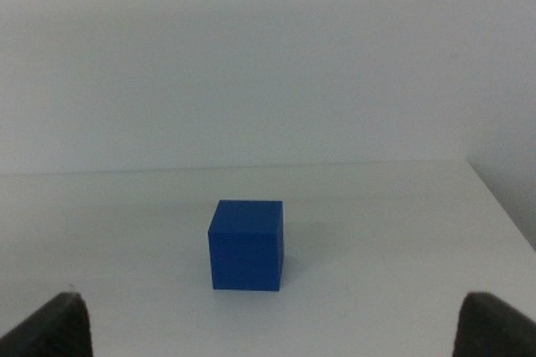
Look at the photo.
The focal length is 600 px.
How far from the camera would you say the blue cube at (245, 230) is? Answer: roughly 0.422 m
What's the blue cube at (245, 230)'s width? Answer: roughly 0.052 m
